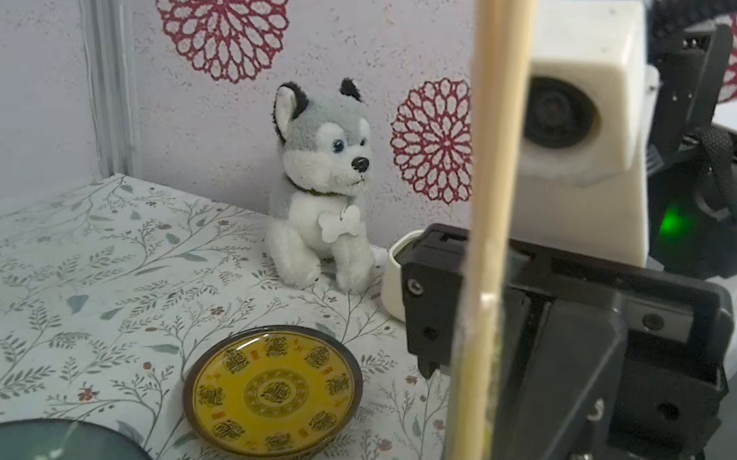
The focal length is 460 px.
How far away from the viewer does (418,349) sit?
17.8 cm

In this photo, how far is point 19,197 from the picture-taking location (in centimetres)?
72.2

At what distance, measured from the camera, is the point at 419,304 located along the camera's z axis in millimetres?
166

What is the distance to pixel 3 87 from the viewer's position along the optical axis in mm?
673

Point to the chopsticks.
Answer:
[493,181]

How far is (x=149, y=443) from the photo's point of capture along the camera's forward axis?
0.40 metres

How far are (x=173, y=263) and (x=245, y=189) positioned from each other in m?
0.21

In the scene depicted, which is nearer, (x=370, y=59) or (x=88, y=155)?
(x=370, y=59)

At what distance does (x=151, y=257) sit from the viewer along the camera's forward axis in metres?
0.63

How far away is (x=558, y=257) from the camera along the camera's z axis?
5.29 inches

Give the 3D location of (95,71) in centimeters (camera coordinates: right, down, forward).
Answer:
(-40.4, -22.7, 78.0)

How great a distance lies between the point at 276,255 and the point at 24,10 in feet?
1.47

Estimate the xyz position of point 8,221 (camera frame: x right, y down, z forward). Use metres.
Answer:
(-0.451, -0.011, 0.676)

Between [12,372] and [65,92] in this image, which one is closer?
[12,372]

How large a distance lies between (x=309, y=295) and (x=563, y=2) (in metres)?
0.54

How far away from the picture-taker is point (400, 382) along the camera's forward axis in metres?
0.47

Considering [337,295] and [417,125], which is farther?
[417,125]
